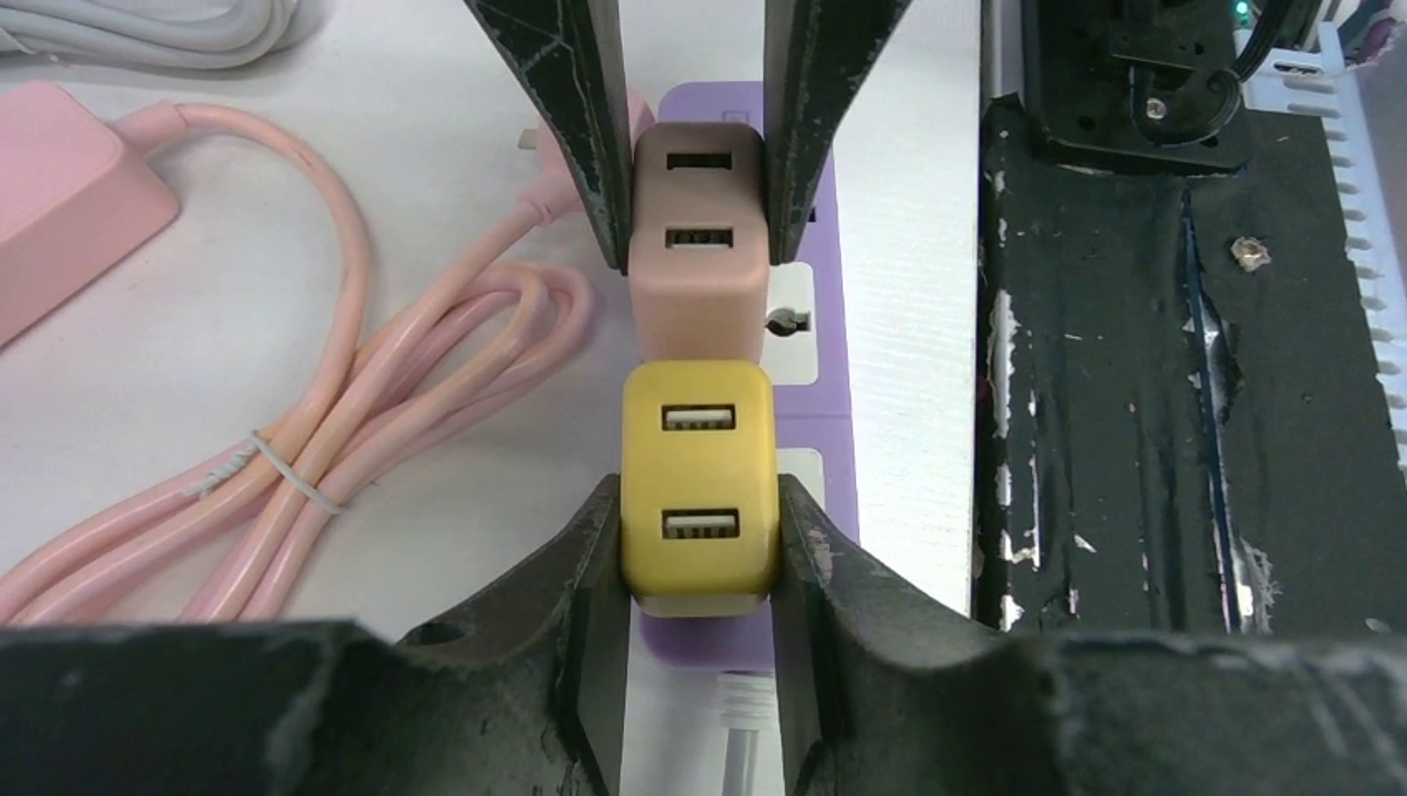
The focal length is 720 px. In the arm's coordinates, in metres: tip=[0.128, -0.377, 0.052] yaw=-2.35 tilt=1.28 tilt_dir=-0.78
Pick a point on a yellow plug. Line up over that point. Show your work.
Yellow plug: pixel (701, 504)
Going straight down, the gripper lands at: (705, 490)
Error right in the image: about -0.001 m
Error up in the image: about -0.012 m
Image right, in the arm's axes = (cos(yaw), sin(yaw)) = (cos(-2.35), sin(-2.35)) = (-0.703, -0.711)
Image up, in the arm's axes = (-sin(yaw), cos(yaw)) = (0.711, -0.703)
Move = error right * image right + error up * image up = -0.001 * (-0.703, -0.711) + (-0.012) * (0.711, -0.703) = (-0.008, 0.009) m
Target = tip + move = (0.128, -0.377) + (-0.008, 0.009) = (0.120, -0.368) m
Distance to move = sqrt((-0.008)^2 + 0.009^2) = 0.012 m
Lined up to begin with (within 0.02 m)? 0.012 < 0.02, so yes
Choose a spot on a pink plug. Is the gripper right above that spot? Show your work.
Pink plug: pixel (555, 198)
Going straight down, the gripper lands at: (705, 490)
Error right in the image: about -0.041 m
Error up in the image: about 0.086 m
Image right, in the arm's axes = (cos(yaw), sin(yaw)) = (cos(-2.35), sin(-2.35)) = (-0.703, -0.711)
Image up, in the arm's axes = (-sin(yaw), cos(yaw)) = (0.711, -0.703)
Move = error right * image right + error up * image up = -0.041 * (-0.703, -0.711) + 0.086 * (0.711, -0.703) = (0.090, -0.031) m
Target = tip + move = (0.128, -0.377) + (0.090, -0.031) = (0.218, -0.408) m
Distance to move = sqrt(0.090^2 + (-0.031)^2) = 0.095 m
Lined up (within 0.02 m)? 0.095 >= 0.02, so no
